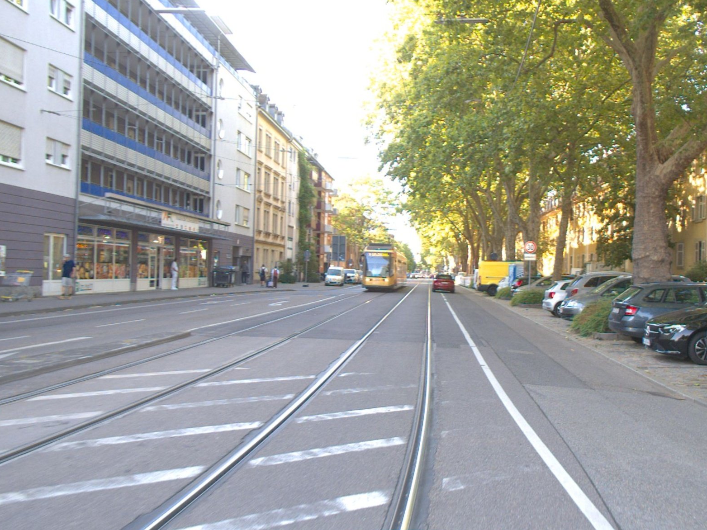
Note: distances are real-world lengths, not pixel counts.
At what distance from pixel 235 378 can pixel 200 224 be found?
39.2 meters

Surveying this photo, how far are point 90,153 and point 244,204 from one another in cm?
2665

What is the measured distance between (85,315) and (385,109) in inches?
1394

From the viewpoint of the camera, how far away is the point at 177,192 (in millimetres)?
49223

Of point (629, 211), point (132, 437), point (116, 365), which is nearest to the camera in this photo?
point (132, 437)

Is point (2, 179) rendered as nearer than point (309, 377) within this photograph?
No

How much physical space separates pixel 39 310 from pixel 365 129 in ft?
142

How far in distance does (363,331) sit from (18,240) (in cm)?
1544

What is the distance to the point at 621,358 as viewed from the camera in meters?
14.9

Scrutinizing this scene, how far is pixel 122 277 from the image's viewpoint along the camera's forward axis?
120 feet

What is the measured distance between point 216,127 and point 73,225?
21.7 metres

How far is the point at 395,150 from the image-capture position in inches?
2274

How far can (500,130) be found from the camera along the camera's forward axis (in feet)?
105

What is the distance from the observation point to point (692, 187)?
49.3 m

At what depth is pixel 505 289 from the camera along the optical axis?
45.9 metres

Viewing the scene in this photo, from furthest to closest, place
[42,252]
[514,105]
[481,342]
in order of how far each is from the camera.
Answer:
[514,105], [42,252], [481,342]

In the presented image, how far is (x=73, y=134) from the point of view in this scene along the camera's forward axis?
3113 centimetres

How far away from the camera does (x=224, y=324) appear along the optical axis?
20.4m

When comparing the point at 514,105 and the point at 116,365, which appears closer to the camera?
the point at 116,365

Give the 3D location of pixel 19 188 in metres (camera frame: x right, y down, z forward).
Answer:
(-12.20, -2.65, 27.21)

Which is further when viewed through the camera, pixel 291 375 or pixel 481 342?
pixel 481 342

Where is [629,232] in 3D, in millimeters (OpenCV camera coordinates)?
(7827, -881, 20424)

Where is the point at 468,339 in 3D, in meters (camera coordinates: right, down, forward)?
(2.76, 1.70, 17.48)
